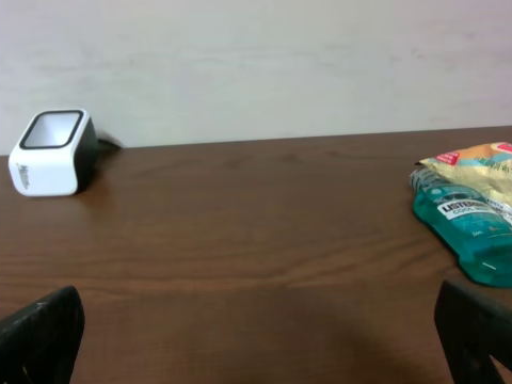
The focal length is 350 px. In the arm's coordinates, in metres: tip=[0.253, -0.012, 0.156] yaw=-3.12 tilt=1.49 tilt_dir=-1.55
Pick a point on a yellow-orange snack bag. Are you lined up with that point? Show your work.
Yellow-orange snack bag: pixel (495, 169)
Where the gripper would land if it went straight down: below the picture
Gap right in the picture ≈ 0.255 m
Gap up in the picture ≈ 0.269 m
Picture right, in the arm's axes = (cos(yaw), sin(yaw)) = (cos(-3.12), sin(-3.12)) = (-1.000, -0.022)
Picture up, in the arm's axes = (-sin(yaw), cos(yaw)) = (0.022, -1.000)
Move = gap right * picture right + gap up * picture up = 0.255 * (-1.000, -0.022) + 0.269 * (0.022, -1.000) = (-0.249, -0.275) m
New position = tip + move = (0.253, -0.012) + (-0.249, -0.275) = (0.004, -0.287) m
Length of the move = sqrt((-0.249)^2 + (-0.275)^2) = 0.371 m
Lined up (within 0.02 m)? 0.371 >= 0.02, so no
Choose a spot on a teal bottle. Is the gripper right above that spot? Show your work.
Teal bottle: pixel (507, 259)
Where the gripper would land if it went straight down: below the picture
Gap right in the picture ≈ 0.216 m
Gap up in the picture ≈ 0.168 m
Picture right, in the arm's axes = (cos(yaw), sin(yaw)) = (cos(-3.12), sin(-3.12)) = (-1.000, -0.022)
Picture up, in the arm's axes = (-sin(yaw), cos(yaw)) = (0.022, -1.000)
Move = gap right * picture right + gap up * picture up = 0.216 * (-1.000, -0.022) + 0.168 * (0.022, -1.000) = (-0.212, -0.173) m
New position = tip + move = (0.253, -0.012) + (-0.212, -0.173) = (0.041, -0.185) m
Length of the move = sqrt((-0.212)^2 + (-0.173)^2) = 0.274 m
Lined up (within 0.02 m)? 0.274 >= 0.02, so no
